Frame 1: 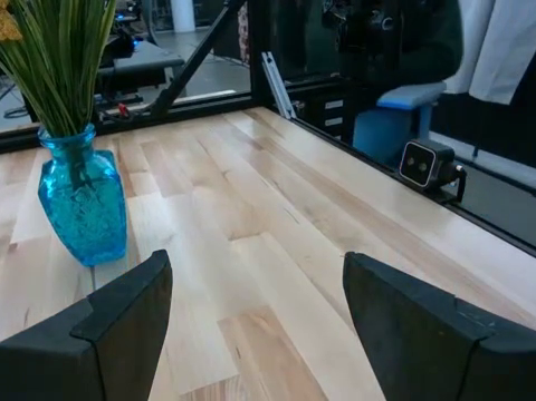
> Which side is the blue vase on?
left
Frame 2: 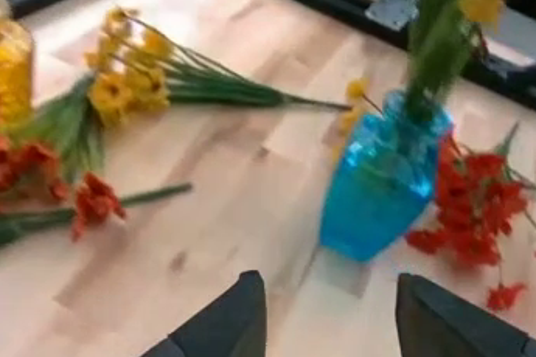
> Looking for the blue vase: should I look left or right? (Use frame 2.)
right
